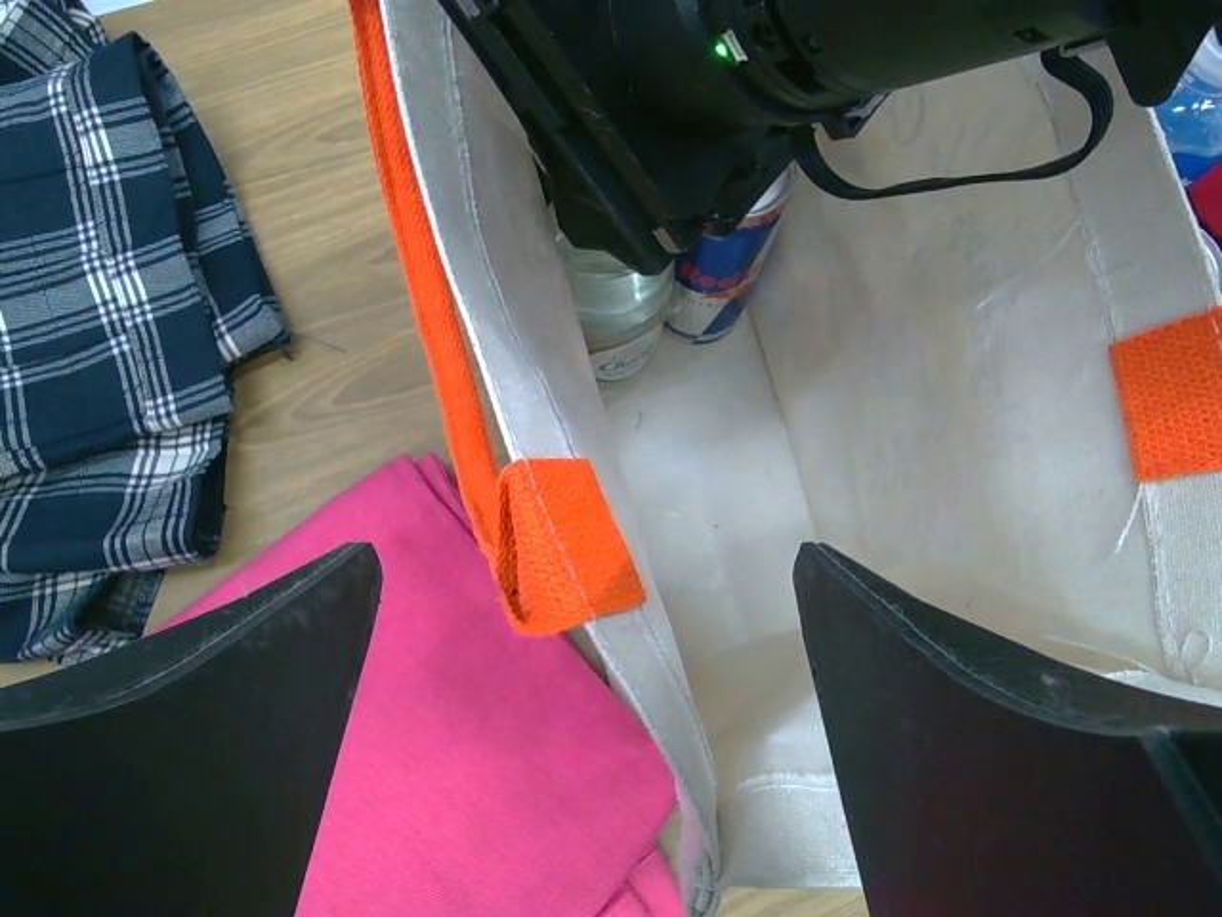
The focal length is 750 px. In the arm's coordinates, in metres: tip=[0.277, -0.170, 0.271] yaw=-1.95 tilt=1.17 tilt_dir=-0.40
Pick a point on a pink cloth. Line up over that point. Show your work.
Pink cloth: pixel (440, 765)
Spot straight below the gripper: (584, 569)
Offset right in the image ~ -0.070 m
Offset up in the image ~ -0.058 m
Image right, in the arm's axes = (cos(yaw), sin(yaw)) = (cos(-1.95), sin(-1.95)) = (-0.370, -0.929)
Image up, in the arm's axes = (-sin(yaw), cos(yaw)) = (0.929, -0.370)
Move = offset right * image right + offset up * image up = -0.070 * (-0.370, -0.929) + (-0.058) * (0.929, -0.370) = (-0.028, 0.086) m
Goal = tip + move = (0.277, -0.170) + (-0.028, 0.086) = (0.249, -0.084) m
Distance to move = sqrt((-0.028)**2 + 0.086**2) = 0.090 m
Lined up before the move (within 0.02 m)? 0.090 >= 0.02, so no
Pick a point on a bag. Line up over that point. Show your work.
Bag: pixel (917, 383)
Spot straight below the gripper: (584, 569)
Offset right in the image ~ 0.129 m
Offset up in the image ~ 0.090 m
Image right, in the arm's axes = (cos(yaw), sin(yaw)) = (cos(-1.95), sin(-1.95)) = (-0.370, -0.929)
Image up, in the arm's axes = (-sin(yaw), cos(yaw)) = (0.929, -0.370)
Move = offset right * image right + offset up * image up = 0.129 * (-0.370, -0.929) + 0.090 * (0.929, -0.370) = (0.036, -0.153) m
Goal = tip + move = (0.277, -0.170) + (0.036, -0.153) = (0.313, -0.323) m
Distance to move = sqrt(0.036**2 + (-0.153)**2) = 0.157 m
Lined up before the move (within 0.02 m)? 0.157 >= 0.02, so no
